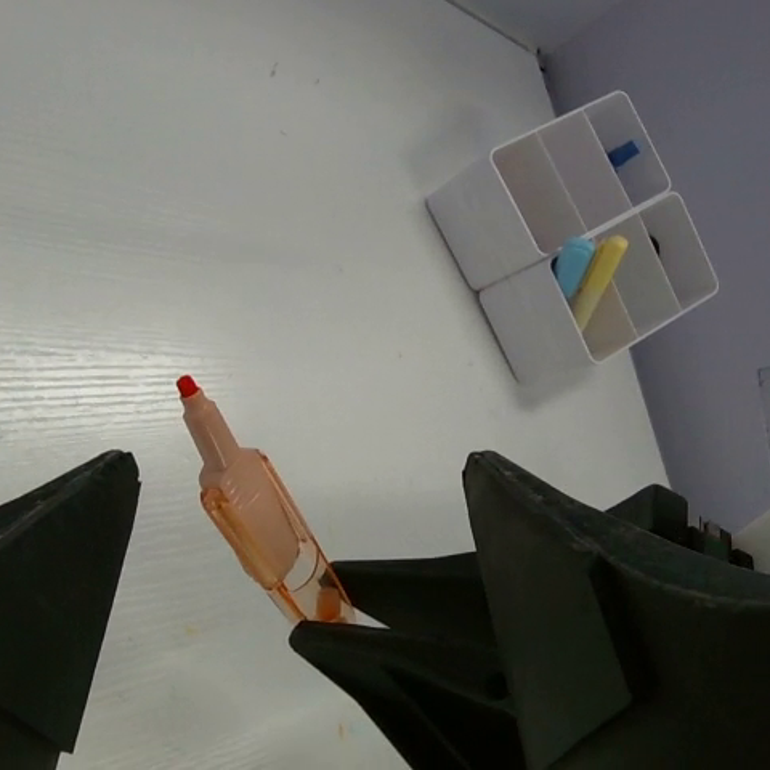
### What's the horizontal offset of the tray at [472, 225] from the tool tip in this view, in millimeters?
127 mm to the right to line up with the tray at [472, 225].

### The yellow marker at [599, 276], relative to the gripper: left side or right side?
It's right for the yellow marker at [599, 276].

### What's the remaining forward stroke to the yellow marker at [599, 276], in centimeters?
Roughly 28.8 cm.

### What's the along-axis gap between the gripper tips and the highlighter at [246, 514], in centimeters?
The highlighter at [246, 514]: 1.3 cm.

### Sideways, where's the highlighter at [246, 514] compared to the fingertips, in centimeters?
Approximately 1.8 cm to the left.

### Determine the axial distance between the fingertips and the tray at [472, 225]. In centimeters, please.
Roughly 34.4 cm.

